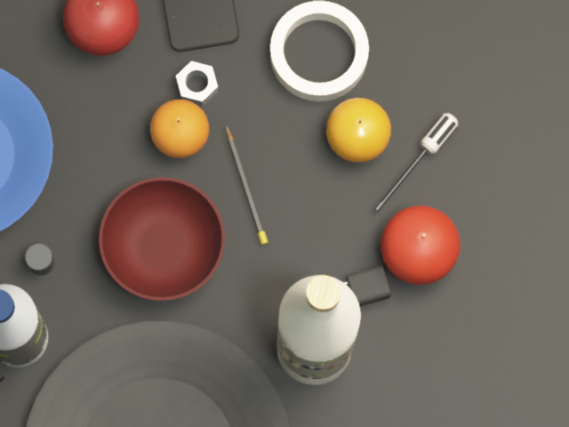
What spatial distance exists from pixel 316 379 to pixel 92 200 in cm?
30.0

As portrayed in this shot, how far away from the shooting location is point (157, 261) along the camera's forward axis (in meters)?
2.213

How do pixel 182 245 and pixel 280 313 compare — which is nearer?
pixel 280 313

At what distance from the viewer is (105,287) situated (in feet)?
7.252

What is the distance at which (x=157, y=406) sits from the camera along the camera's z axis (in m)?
2.180

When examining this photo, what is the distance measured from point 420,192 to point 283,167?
14.5 centimetres

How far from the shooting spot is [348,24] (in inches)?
88.64

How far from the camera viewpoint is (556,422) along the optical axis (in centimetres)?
218.6

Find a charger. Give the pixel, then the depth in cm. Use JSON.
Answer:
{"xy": [369, 286], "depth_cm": 218.9}

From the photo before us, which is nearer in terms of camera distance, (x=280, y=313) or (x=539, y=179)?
(x=280, y=313)

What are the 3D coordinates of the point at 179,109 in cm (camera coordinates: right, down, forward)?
(-10.7, -10.5, 219.8)

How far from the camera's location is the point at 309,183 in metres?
2.238

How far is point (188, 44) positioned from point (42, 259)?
0.275m

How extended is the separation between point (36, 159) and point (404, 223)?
385 millimetres

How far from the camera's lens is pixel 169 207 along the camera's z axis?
2.221m

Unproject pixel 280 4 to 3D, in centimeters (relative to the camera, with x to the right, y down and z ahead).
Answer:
(-0.4, -21.9, 228.0)

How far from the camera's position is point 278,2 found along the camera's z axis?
7.484 ft
